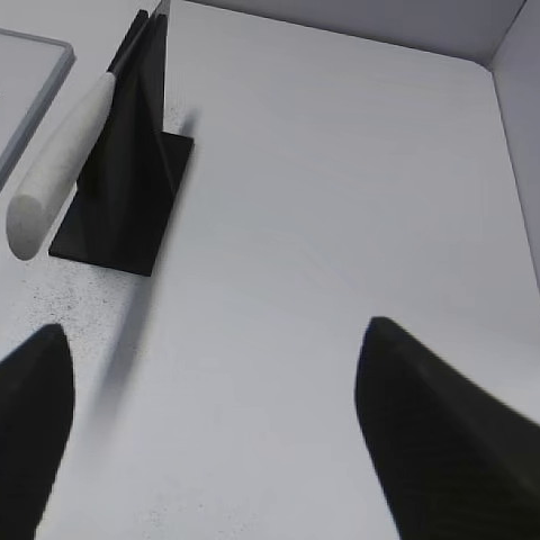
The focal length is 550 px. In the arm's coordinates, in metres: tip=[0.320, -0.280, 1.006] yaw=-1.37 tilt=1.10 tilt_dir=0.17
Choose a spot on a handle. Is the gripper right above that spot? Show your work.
Handle: pixel (36, 203)
Going straight down, the gripper lands: below the image
Error right in the image ≈ -0.078 m
Error up in the image ≈ 0.124 m
Image right, in the arm's axes = (cos(yaw), sin(yaw)) = (cos(-1.37), sin(-1.37)) = (0.199, -0.980)
Image up, in the arm's axes = (-sin(yaw), cos(yaw)) = (0.980, 0.199)
Move = error right × image right + error up × image up = -0.078 × (0.199, -0.980) + 0.124 × (0.980, 0.199) = (0.106, 0.101) m
Goal = tip + move = (0.320, -0.280) + (0.106, 0.101) = (0.426, -0.179) m
Length of the move = √(0.106² + 0.101²) = 0.146 m
Lined up (within 0.02 m)? 0.146 ≥ 0.02, so no
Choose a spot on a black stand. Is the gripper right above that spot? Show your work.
Black stand: pixel (114, 225)
Going straight down, the gripper lands: below the image
Error right in the image ≈ -0.059 m
Error up in the image ≈ 0.204 m
Image right, in the arm's axes = (cos(yaw), sin(yaw)) = (cos(-1.37), sin(-1.37)) = (0.199, -0.980)
Image up, in the arm's axes = (-sin(yaw), cos(yaw)) = (0.980, 0.199)
Move = error right × image right + error up × image up = -0.059 × (0.199, -0.980) + 0.204 × (0.980, 0.199) = (0.188, 0.098) m
Goal = tip + move = (0.320, -0.280) + (0.188, 0.098) = (0.508, -0.182) m
Length of the move = √(0.188² + 0.098²) = 0.212 m
Lined up (within 0.02 m)? 0.212 ≥ 0.02, so no
